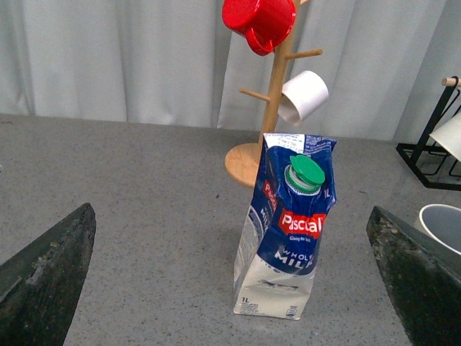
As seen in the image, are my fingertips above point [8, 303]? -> yes
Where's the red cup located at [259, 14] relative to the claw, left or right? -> right
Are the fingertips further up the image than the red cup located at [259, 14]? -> no
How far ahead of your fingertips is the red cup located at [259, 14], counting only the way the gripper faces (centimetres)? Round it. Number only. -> 34
